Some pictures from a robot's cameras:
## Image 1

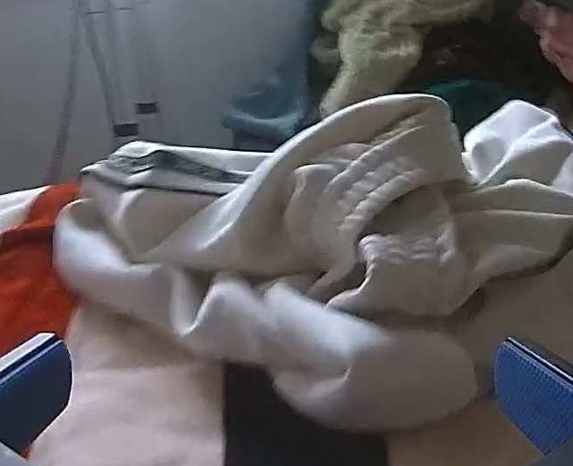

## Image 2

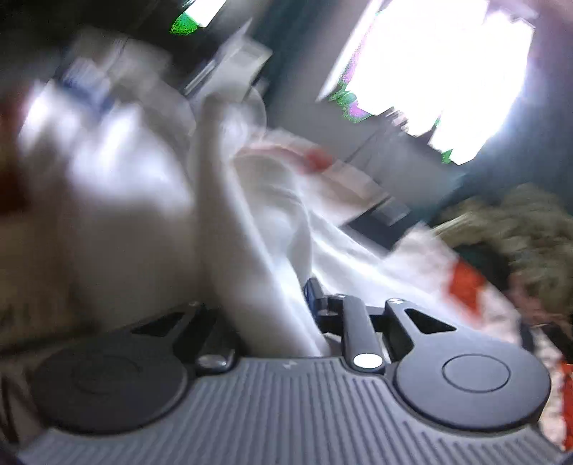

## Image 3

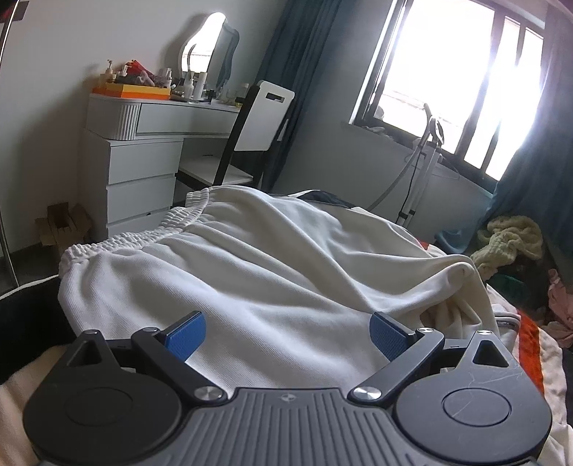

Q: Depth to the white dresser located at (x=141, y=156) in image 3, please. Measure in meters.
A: 0.980m.
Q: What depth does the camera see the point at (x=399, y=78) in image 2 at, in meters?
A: 1.653m.
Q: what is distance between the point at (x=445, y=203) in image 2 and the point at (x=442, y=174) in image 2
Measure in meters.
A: 0.226m.
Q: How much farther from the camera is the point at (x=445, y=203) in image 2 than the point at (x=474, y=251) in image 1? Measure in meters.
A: 1.054m.
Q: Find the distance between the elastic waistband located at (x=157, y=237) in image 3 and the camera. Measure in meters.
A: 0.309m.
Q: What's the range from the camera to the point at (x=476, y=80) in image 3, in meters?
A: 1.358m.
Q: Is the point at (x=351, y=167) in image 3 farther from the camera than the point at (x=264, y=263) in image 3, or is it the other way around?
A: The point at (x=351, y=167) in image 3.
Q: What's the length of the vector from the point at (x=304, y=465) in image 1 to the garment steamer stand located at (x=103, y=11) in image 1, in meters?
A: 1.538m.
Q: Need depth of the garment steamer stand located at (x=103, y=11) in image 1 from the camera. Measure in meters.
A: 1.628m.
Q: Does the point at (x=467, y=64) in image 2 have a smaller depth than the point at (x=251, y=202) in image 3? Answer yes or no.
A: No.
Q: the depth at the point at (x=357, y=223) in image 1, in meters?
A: 0.410m.
